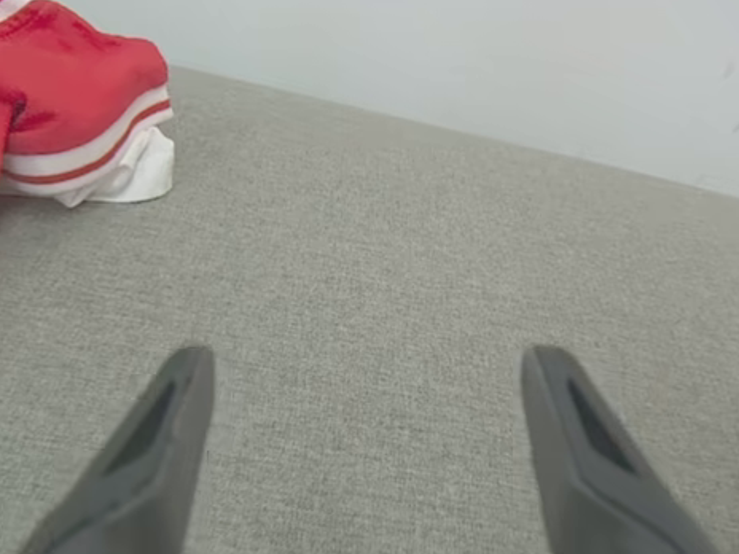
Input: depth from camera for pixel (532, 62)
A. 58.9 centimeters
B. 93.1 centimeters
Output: A.
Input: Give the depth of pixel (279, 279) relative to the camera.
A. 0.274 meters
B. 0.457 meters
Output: A.
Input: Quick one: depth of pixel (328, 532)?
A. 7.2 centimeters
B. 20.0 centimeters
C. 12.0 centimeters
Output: B.
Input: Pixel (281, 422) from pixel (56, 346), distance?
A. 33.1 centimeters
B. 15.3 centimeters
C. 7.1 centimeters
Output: C.
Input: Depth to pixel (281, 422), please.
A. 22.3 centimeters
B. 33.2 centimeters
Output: A.
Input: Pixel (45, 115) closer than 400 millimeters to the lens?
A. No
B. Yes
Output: B.
